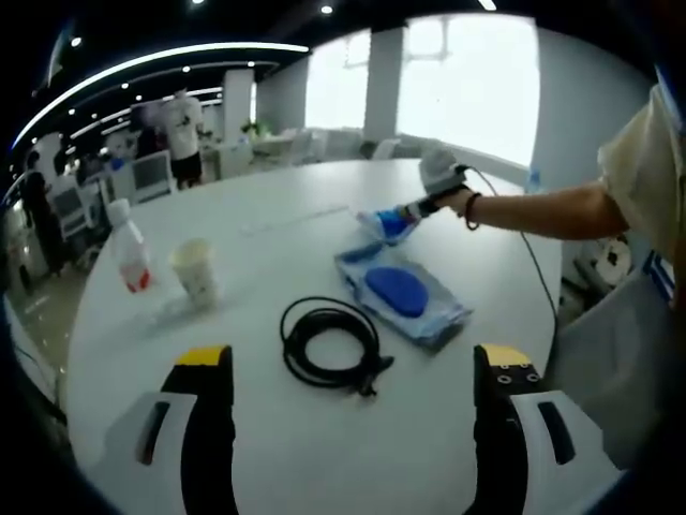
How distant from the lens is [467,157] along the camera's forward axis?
205.1cm

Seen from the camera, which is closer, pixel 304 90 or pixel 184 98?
pixel 184 98

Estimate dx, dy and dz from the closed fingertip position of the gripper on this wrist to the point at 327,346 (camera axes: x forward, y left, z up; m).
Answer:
(0.118, 0.025, -0.057)

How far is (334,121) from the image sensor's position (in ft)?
11.291

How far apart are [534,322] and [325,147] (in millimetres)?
2438

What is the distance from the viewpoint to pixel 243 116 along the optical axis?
425.6cm

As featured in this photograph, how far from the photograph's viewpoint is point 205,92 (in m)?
3.871

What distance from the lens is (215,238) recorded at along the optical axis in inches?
16.98

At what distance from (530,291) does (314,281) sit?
1.318 ft

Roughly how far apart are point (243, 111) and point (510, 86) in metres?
5.272

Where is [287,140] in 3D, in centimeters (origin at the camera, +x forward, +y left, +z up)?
(278.1, 88.4, 153.6)

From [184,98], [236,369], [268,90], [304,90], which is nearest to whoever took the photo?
[236,369]

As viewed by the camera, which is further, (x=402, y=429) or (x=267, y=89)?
(x=267, y=89)

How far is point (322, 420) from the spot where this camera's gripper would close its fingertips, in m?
0.115

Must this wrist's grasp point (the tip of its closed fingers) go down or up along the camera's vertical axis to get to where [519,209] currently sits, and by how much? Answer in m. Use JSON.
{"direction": "up", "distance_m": 0.111}

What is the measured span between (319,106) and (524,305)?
14.371 feet

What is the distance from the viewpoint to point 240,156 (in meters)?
2.605

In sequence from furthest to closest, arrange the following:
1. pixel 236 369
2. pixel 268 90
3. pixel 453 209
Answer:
pixel 268 90 → pixel 453 209 → pixel 236 369

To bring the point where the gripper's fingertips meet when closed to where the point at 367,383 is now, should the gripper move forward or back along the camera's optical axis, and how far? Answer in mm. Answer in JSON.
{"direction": "forward", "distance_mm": 67}

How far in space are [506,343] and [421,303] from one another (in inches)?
5.53

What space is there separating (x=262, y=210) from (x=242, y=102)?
17.714 ft

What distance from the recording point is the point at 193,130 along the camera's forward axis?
170.6 cm

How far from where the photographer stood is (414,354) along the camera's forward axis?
23.7 centimetres

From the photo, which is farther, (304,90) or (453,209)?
(304,90)

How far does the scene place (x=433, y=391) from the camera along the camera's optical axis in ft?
0.639

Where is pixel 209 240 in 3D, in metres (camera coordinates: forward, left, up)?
(0.422, 0.307, 0.024)

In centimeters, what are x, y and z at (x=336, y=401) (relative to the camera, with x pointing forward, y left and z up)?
(18.5, 1.5, -14.4)
